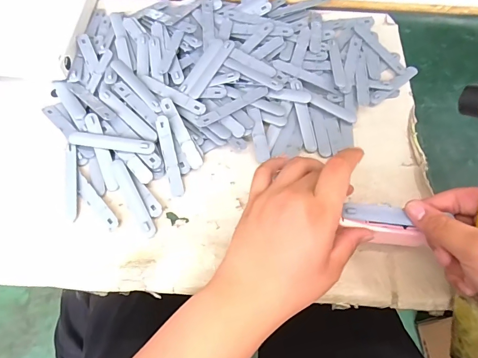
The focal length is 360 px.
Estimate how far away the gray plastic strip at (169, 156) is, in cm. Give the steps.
Opposite edges: (160, 115), (179, 196)
Actual size ≈ 9.1 cm
Size in pixels = √((179 - 160)² + (196 - 115)²) = 83 px
Depth = focal length × actual size / size in pixels = 360 × 9.1 / 83 = 39.5 cm
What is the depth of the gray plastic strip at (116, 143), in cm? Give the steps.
Opposite edges: (68, 137), (155, 149)
Actual size ≈ 9.6 cm
Size in pixels = √((155 - 68)² + (149 - 137)²) = 88 px
Depth = focal length × actual size / size in pixels = 360 × 9.6 / 88 = 39.3 cm
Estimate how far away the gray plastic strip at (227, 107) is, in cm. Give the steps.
Opposite edges: (197, 125), (267, 88)
Actual size ≈ 9.2 cm
Size in pixels = √((267 - 197)² + (125 - 88)²) = 79 px
Depth = focal length × actual size / size in pixels = 360 × 9.2 / 79 = 41.9 cm
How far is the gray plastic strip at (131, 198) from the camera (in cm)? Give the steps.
Opposite edges: (113, 161), (151, 237)
Actual size ≈ 8.9 cm
Size in pixels = √((151 - 113)² + (237 - 161)²) = 85 px
Depth = focal length × actual size / size in pixels = 360 × 8.9 / 85 = 37.7 cm
